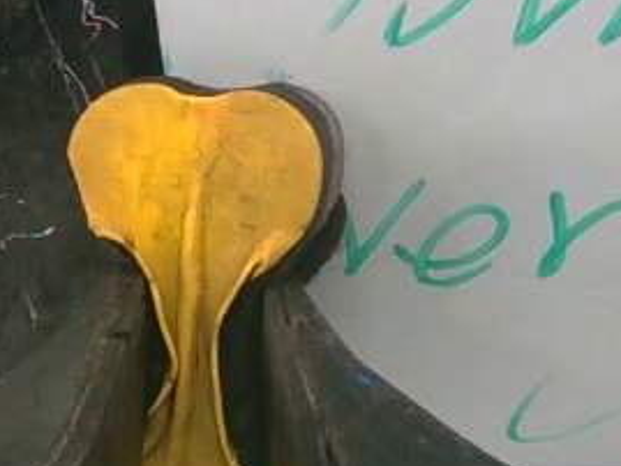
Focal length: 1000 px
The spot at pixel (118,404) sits 10.1 cm from the camera.
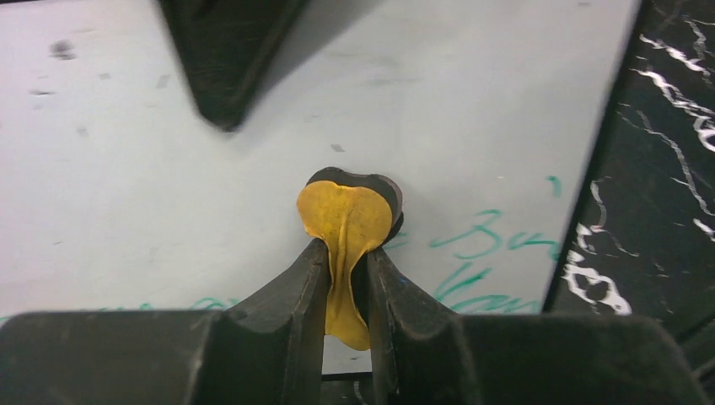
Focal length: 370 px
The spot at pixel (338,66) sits 11.7 cm from the camera.
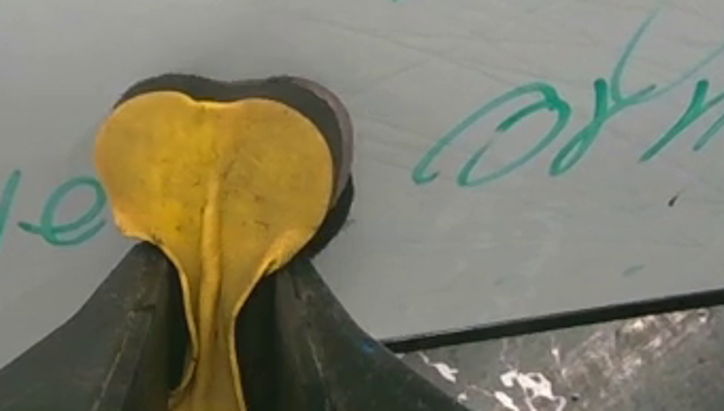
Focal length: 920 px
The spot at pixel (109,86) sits 13.5 cm from the camera.
